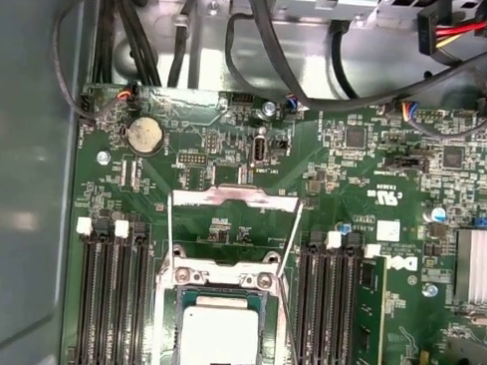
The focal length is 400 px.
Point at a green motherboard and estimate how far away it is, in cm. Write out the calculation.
Pixel: (372, 199)
Opposite edges: (68, 264), (455, 269)
Size in the image = √((455 − 68)² + (269 − 264)²) = 387 px
True size ≈ 22.6 cm
Distance = focal length × true size / size in the image = 400 × 22.6 / 387 = 23.4 cm
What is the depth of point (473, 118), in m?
0.231
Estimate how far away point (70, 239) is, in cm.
22.9
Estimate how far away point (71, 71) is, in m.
0.218
